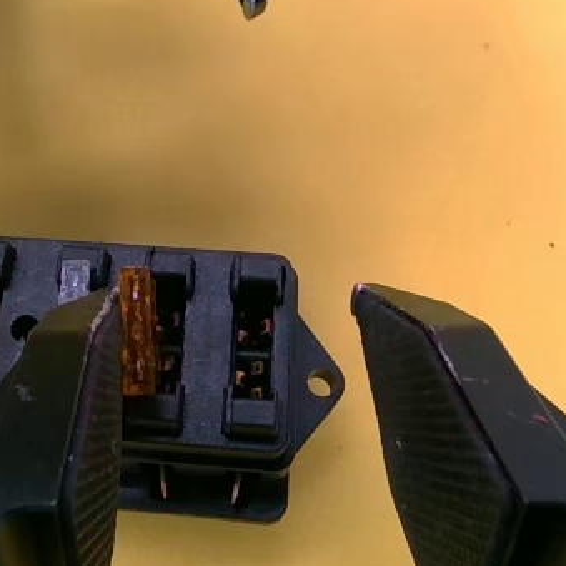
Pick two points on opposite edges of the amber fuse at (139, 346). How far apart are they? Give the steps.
Physical size: about 2.1 cm
Endpoints: (137, 266), (141, 394)
Size in pixels = sqrt((141 - 137)^2 + (394 - 266)^2) = 128 px
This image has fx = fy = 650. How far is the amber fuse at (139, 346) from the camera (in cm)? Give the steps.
Distance = focal length * physical size / size in pixels = 650 * 2.1 / 128 = 10.7 cm
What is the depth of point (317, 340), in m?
0.133
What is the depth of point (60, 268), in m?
0.109
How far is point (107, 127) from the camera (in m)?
0.153
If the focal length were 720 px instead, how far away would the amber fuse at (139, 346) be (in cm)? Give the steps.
Distance = focal length * physical size / size in pixels = 720 * 2.1 / 128 = 11.8 cm
